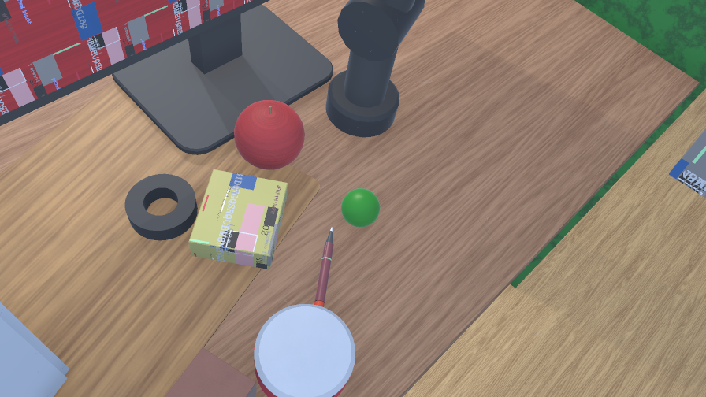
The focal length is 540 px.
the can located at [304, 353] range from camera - 17.8 in
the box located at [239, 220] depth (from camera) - 20.3 in
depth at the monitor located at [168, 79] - 24.6 in
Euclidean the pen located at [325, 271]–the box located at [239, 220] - 3.7 in
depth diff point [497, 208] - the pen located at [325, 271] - 3.2 in
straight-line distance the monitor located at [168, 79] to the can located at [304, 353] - 14.1 in
